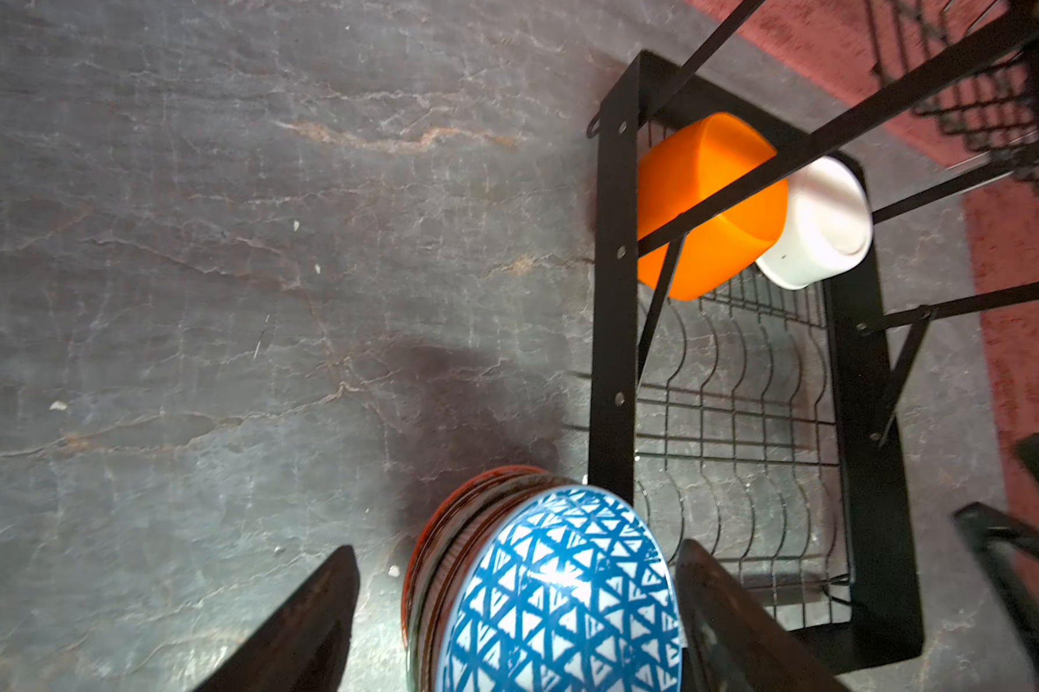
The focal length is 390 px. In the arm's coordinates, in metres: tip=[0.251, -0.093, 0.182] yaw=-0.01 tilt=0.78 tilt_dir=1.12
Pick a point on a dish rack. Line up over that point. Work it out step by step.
Dish rack: at (749, 384)
Going straight down, the gripper lands at: (414, 483)
Offset right in the picture ≈ 0.282 m
Offset up in the picture ≈ 0.067 m
Picture right, in the arm's axes = (cos(yaw), sin(yaw)) = (cos(-0.01), sin(-0.01)) = (1.000, -0.010)
Picture up, in the arm's axes = (-sin(yaw), cos(yaw)) = (0.010, 1.000)
Move = offset right * picture right + offset up * picture up = 0.282 * (1.000, -0.010) + 0.067 * (0.010, 1.000) = (0.283, 0.064) m
Goal = tip + move = (0.251, -0.093) + (0.283, 0.064) = (0.534, -0.029) m
Length of the move = sqrt(0.283^2 + 0.064^2) = 0.290 m
Lined up before moving (within 0.02 m)? 0.290 >= 0.02, so no
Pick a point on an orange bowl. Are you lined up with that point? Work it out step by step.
Orange bowl: at (714, 151)
Going straight down, the gripper lands at: (414, 483)
Offset right in the picture ≈ 0.166 m
Offset up in the picture ≈ 0.197 m
Picture right, in the arm's axes = (cos(yaw), sin(yaw)) = (cos(-0.01), sin(-0.01)) = (1.000, -0.010)
Picture up, in the arm's axes = (-sin(yaw), cos(yaw)) = (0.010, 1.000)
Move = offset right * picture right + offset up * picture up = 0.166 * (1.000, -0.010) + 0.197 * (0.010, 1.000) = (0.168, 0.195) m
Goal = tip + move = (0.251, -0.093) + (0.168, 0.195) = (0.419, 0.102) m
Length of the move = sqrt(0.168^2 + 0.195^2) = 0.257 m
Lined up (within 0.02 m)? 0.257 >= 0.02, so no
